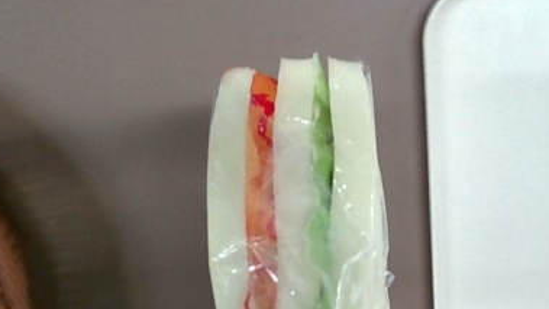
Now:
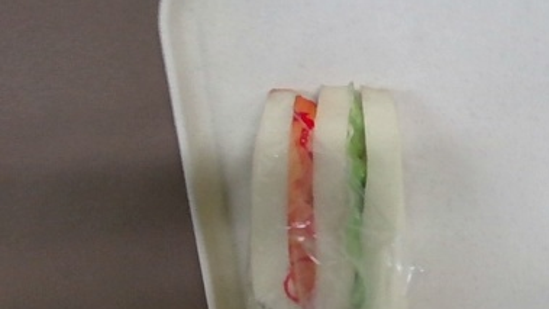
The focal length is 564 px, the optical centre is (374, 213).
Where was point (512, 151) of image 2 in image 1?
out of view
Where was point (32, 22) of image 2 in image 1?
[332, 28]
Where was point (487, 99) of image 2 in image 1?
out of view
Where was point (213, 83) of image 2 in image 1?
[444, 71]
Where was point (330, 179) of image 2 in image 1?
moved
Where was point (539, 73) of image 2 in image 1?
out of view
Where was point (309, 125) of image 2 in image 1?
moved
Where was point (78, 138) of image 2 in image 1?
hidden
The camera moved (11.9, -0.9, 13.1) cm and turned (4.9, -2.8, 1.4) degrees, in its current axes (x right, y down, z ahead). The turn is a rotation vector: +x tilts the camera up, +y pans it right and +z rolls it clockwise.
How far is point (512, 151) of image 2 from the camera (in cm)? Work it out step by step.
Match in image 1: out of view, so can't triangulate
Depth ~ 22.2 cm
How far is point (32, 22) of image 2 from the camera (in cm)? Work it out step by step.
Match in image 1: (332, 28)
Lens distortion: small
Corrected for the turn = (332, 28) rotated by (-4.9, 2.8, -1.4) degrees = (357, 81)
Disparity in x = 357 - 32 = 325 px
Pixels from centre = 357 - 374 = -17 px
Depth = (focal length * move right - pixels from centre * move ahead) / disparity = (564 * 11.9 - (-17) * 13.1) / 325 = (6711.6 - (-222.7)) / 325 = 6934.3 / 325 = 21.3 cm
